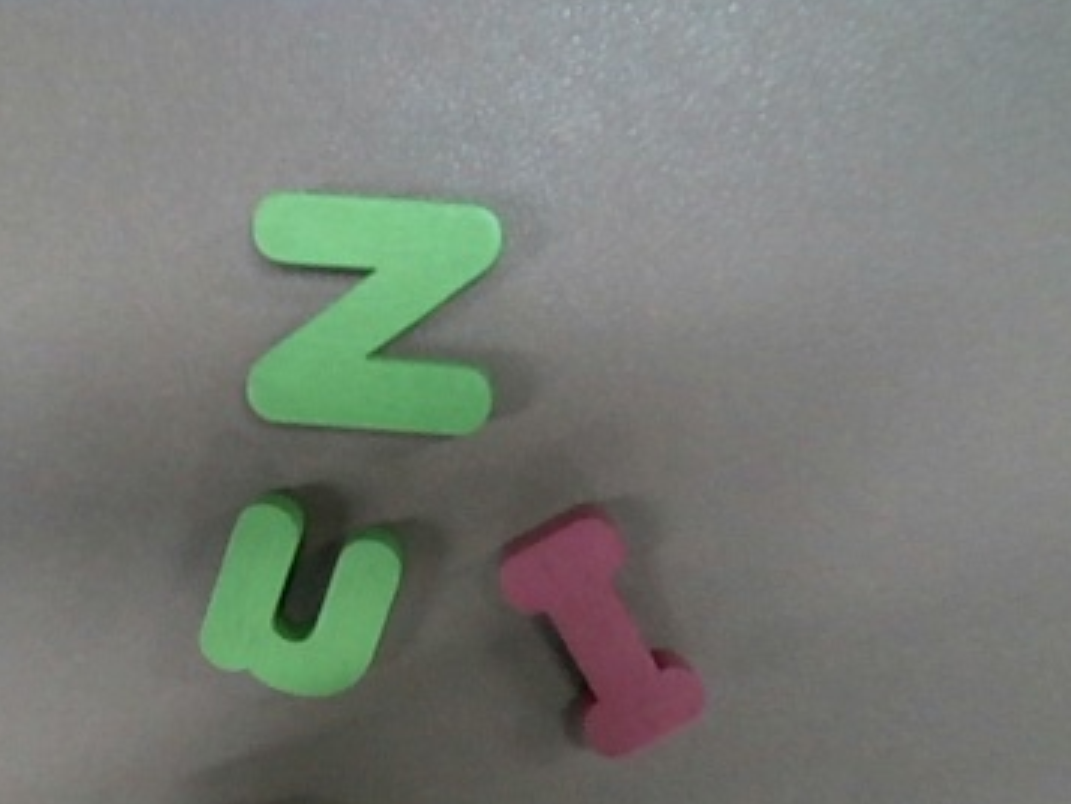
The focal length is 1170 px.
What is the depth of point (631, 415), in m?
0.156
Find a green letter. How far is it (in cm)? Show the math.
Location: (325, 376)
Edges: (365, 427), (378, 200)
Apparent span = √((378 - 365)² + (427 - 200)²) = 227 px
Actual span ≈ 2.9 cm
Depth = focal length · actual span / apparent span = 1170 · 2.9 / 227 = 14.9 cm
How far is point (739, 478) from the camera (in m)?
0.157
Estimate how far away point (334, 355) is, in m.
0.150
